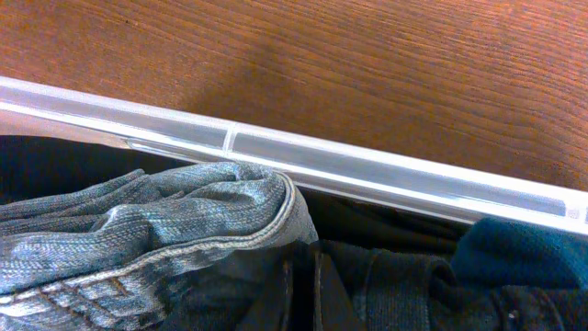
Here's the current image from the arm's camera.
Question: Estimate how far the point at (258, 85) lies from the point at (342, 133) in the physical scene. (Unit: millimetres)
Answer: 69

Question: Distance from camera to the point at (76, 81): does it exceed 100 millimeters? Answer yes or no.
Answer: yes

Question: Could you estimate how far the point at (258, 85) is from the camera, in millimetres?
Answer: 213

